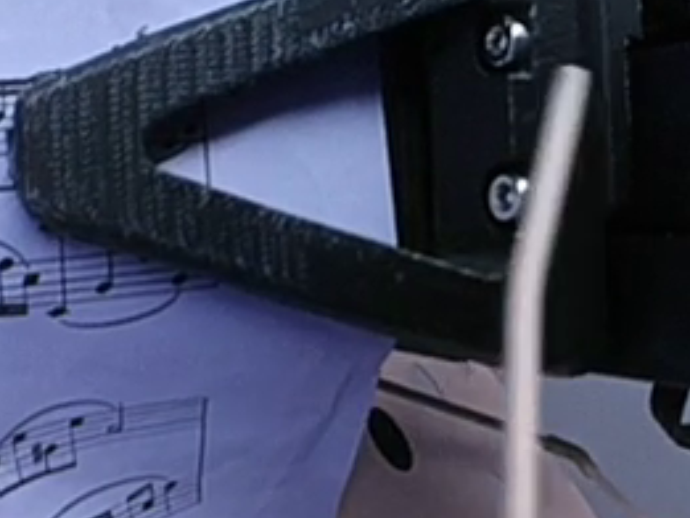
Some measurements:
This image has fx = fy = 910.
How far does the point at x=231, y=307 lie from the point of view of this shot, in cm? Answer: 12.1 centimetres
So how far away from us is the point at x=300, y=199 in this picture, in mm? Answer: 122 millimetres
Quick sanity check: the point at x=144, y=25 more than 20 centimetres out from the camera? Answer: no
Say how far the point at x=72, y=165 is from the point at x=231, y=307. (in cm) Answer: 3.1 centimetres
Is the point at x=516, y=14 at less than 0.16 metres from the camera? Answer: yes
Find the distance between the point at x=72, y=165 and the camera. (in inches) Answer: 4.0 inches
